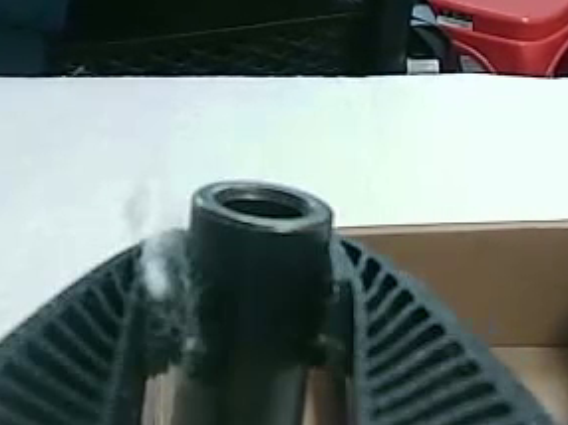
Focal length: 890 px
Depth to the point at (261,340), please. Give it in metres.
0.129 metres
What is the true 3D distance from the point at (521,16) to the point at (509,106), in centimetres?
135.0 centimetres
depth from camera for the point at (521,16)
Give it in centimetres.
176.0 centimetres
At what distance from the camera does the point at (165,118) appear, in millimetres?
466 millimetres
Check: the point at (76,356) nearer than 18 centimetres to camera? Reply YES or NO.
YES
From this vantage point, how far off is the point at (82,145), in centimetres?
43.6 centimetres
